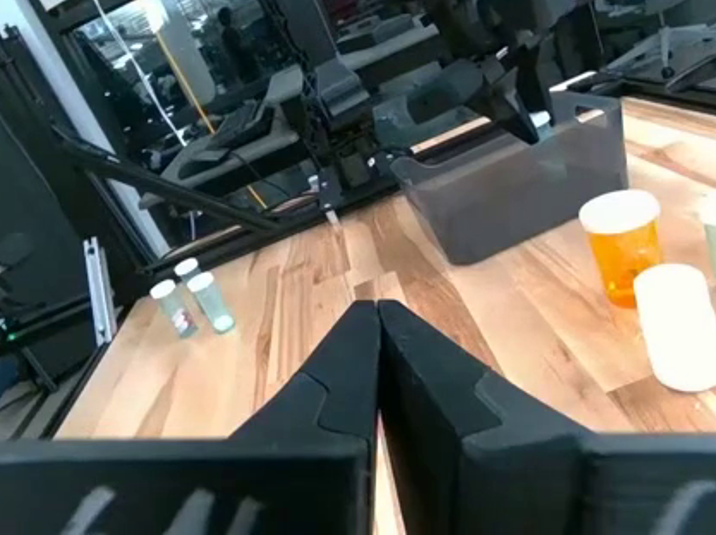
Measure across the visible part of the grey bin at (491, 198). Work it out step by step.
True span ≈ 18.5 cm
Edge pixels: (420, 218), (623, 133)
Span in the image = √((623 - 420)² + (218 - 133)²) = 220 px
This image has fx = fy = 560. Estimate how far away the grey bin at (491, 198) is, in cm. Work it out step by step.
Distance = focal length · true span / span in the image = 560 · 18.5 / 220 = 47.1 cm
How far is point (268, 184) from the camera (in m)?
1.097
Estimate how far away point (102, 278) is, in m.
0.729
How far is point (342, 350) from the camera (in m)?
0.080
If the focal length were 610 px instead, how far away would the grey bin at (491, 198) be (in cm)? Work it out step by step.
Distance = focal length · true span / span in the image = 610 · 18.5 / 220 = 51.3 cm
